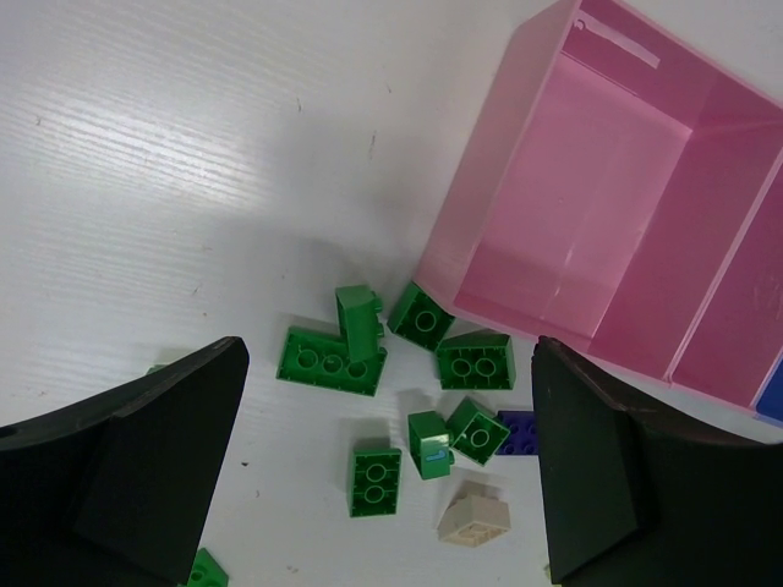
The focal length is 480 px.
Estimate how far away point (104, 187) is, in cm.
25.5
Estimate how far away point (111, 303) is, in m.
0.27
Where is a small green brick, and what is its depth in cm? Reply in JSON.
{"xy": [477, 360], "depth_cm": 30.8}
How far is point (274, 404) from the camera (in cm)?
30.7
